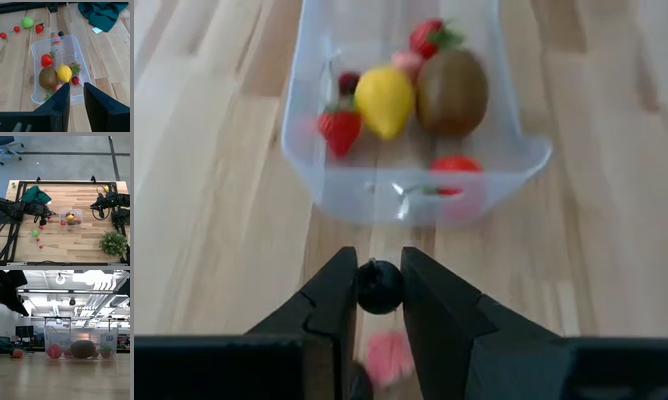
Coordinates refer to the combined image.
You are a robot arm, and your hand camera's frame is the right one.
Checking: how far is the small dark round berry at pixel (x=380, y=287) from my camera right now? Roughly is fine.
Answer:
approx. 10 cm
